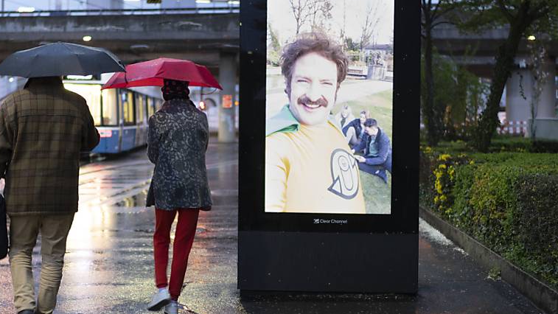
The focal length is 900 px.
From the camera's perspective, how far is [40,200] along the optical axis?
19.9 ft

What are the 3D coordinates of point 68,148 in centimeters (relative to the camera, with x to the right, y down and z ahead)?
(-146, -6, 620)

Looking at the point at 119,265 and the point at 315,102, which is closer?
the point at 315,102

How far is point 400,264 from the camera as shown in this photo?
24.5ft

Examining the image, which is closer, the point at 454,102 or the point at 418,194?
the point at 418,194

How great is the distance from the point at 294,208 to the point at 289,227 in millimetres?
159

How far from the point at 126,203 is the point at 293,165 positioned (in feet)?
30.1

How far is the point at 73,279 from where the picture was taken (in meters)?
8.31

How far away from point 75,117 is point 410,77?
277 centimetres

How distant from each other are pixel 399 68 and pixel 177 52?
1838 inches

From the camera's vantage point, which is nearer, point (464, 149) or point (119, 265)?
point (119, 265)

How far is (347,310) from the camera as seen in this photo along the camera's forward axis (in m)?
7.08

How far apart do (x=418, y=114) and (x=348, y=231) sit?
3.66 feet

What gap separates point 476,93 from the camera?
27.2 metres

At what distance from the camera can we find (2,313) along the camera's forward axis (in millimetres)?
6841

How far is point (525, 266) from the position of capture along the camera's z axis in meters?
7.87

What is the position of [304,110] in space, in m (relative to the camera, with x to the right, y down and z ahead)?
(0.21, -0.38, 7.39)

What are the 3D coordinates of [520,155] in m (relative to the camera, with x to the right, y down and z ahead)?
(3.39, -0.03, 12.64)

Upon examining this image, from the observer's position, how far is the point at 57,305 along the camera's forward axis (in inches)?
283

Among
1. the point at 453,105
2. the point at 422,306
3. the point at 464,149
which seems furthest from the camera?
the point at 453,105

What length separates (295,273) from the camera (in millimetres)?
7476

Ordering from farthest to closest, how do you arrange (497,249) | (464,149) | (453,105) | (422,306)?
(453,105) → (464,149) → (497,249) → (422,306)

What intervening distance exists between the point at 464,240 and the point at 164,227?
15.2ft
